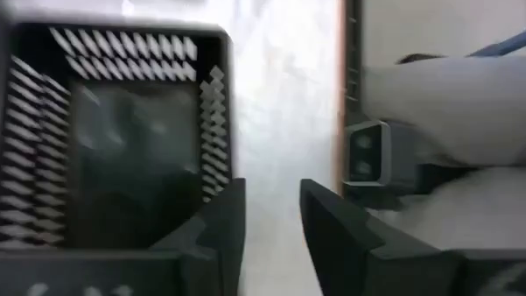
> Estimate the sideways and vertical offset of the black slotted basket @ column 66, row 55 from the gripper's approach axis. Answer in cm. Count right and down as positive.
[-12.6, -4.5]
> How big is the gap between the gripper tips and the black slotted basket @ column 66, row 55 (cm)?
16.1
